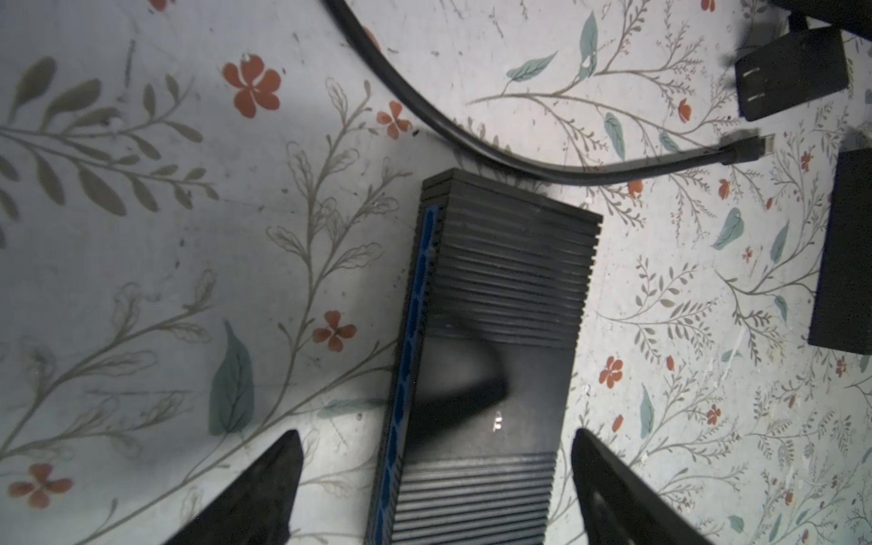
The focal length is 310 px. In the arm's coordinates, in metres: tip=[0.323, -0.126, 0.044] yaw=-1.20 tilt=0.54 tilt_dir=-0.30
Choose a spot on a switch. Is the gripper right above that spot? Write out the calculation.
Switch: pixel (499, 302)
Where the gripper would land: (424, 435)
Offset right in the picture ≈ 0.027 m
Offset up in the picture ≈ 0.040 m
Picture right, in the arm's axes = (cos(yaw), sin(yaw)) = (cos(-1.20), sin(-1.20)) = (0.362, -0.932)
Picture up, in the arm's axes = (-sin(yaw), cos(yaw)) = (0.932, 0.362)
Move = offset right × picture right + offset up × picture up = 0.027 × (0.362, -0.932) + 0.040 × (0.932, 0.362) = (0.047, -0.011) m
Target = tip + move = (0.323, -0.126) + (0.047, -0.011) = (0.370, -0.137) m
Length of the move = √(0.047² + (-0.011)²) = 0.048 m
Lined up (within 0.02 m)? 0.048 ≥ 0.02, so no
